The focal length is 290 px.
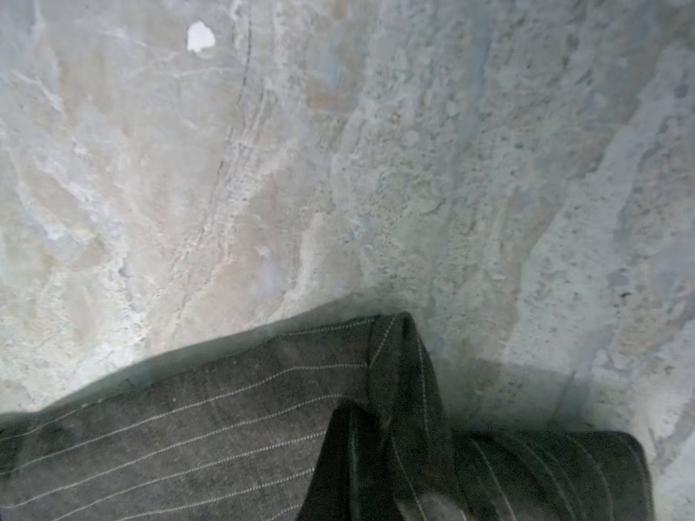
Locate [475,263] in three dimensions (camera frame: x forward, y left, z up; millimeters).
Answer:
(82, -36, -1)

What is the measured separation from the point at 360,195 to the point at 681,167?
0.254ft

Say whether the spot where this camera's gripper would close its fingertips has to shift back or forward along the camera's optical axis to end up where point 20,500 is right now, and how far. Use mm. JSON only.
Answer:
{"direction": "forward", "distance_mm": 19}

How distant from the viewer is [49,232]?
0.10m

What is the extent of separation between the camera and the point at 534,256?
7.9cm

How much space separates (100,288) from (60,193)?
0.108ft

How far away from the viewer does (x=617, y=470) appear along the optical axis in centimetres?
7.4

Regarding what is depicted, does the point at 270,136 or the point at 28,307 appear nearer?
the point at 270,136

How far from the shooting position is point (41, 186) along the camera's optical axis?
100mm

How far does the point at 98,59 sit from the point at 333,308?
0.333ft

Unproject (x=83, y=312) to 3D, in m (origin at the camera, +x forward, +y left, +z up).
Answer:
(0.108, 0.098, -0.018)

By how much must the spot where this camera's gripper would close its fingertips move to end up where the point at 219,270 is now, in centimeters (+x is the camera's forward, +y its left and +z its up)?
(0.0, 4.0, 4.6)

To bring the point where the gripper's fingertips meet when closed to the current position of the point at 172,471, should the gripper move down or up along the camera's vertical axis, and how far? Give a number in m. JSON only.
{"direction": "down", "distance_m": 0.019}

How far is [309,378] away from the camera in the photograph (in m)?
0.09

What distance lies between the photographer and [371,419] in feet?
0.27

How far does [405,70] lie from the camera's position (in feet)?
0.25

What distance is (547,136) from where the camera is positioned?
7.3cm

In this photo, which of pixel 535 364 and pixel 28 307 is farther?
pixel 28 307

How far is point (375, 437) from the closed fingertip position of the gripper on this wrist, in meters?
0.02

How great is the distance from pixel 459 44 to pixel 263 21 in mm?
52

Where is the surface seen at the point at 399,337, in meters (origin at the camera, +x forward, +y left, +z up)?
(0.083, -0.015, -0.020)

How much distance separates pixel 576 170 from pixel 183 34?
0.11 meters

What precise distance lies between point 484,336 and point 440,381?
0.02m

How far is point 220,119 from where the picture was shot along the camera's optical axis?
0.09 meters
